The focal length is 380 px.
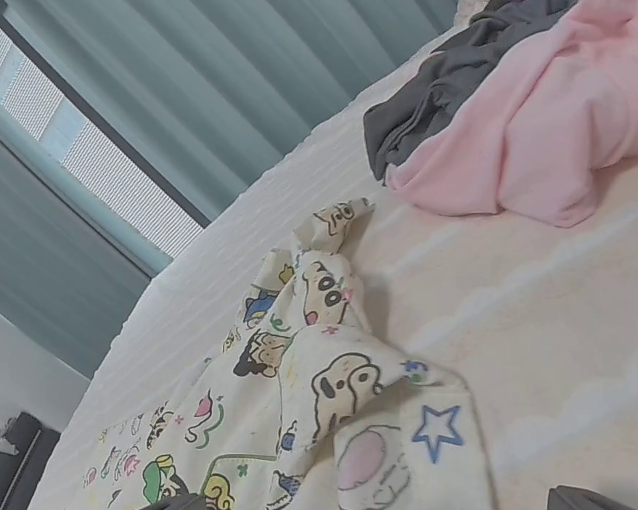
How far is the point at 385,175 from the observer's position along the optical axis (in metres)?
0.363

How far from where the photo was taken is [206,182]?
1.675 metres

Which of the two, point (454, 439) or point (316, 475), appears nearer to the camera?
point (454, 439)

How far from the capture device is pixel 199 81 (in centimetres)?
144.8

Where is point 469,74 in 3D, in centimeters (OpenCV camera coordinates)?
(10.8, -13.8, 25.8)

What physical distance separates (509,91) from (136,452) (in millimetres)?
468

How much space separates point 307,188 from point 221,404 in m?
0.441

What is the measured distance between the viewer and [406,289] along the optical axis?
232mm

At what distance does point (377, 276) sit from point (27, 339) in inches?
111.01

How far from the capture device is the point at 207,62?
140.8 cm

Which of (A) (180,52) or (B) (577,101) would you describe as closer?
(B) (577,101)

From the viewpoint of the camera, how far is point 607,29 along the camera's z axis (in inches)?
7.30

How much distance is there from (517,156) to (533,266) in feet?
0.217

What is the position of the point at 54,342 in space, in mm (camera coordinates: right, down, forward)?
(-1774, 517, 2210)

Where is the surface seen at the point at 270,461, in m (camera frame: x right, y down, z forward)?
(-0.031, 0.118, 0.197)

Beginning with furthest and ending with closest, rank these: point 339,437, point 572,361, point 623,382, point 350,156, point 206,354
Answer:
point 350,156 > point 206,354 > point 339,437 > point 572,361 > point 623,382

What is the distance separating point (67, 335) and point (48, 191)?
39.05 inches

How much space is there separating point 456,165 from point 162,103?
1.576 m

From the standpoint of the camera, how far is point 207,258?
879 mm

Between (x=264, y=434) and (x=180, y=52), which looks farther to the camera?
(x=180, y=52)

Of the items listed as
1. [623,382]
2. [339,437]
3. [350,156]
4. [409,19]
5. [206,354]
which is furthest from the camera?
[409,19]

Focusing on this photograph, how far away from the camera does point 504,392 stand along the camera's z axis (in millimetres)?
133

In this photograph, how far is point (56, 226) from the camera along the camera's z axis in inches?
70.46
